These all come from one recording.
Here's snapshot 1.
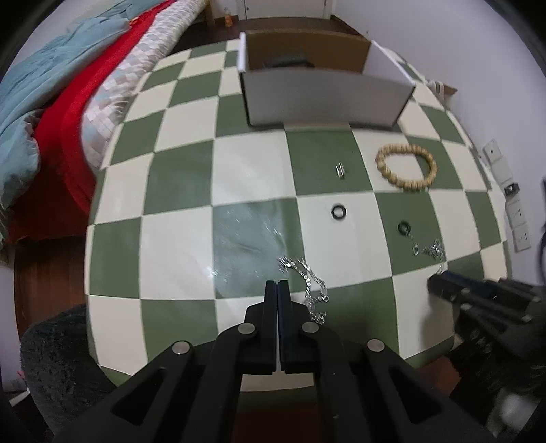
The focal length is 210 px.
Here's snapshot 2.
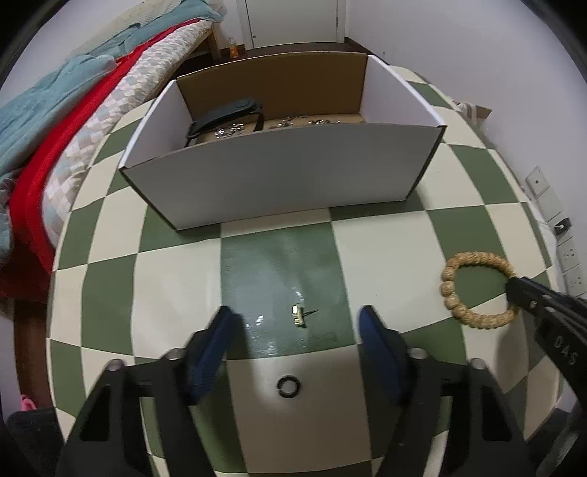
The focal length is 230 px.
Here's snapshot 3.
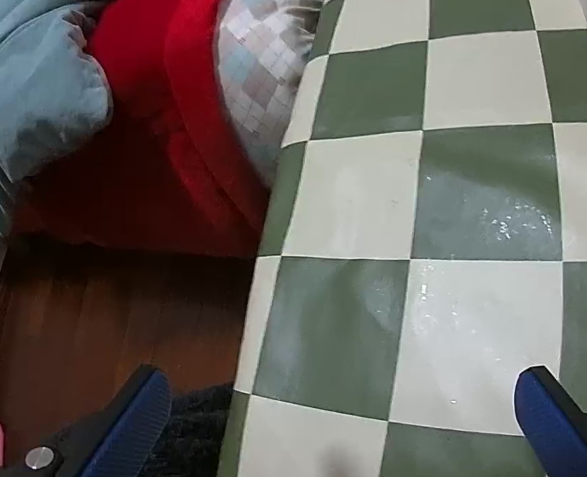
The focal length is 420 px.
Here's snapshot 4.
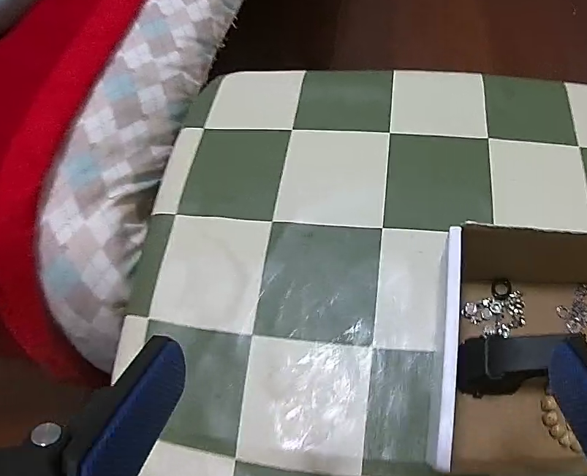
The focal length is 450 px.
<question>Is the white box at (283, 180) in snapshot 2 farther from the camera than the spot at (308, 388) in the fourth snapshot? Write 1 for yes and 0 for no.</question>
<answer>0</answer>
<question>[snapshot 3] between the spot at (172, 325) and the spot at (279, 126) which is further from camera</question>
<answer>the spot at (172, 325)</answer>
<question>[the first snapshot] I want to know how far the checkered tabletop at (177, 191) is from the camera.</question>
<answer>~18 cm</answer>
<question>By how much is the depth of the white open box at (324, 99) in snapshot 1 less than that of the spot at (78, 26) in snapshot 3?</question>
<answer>26 cm</answer>
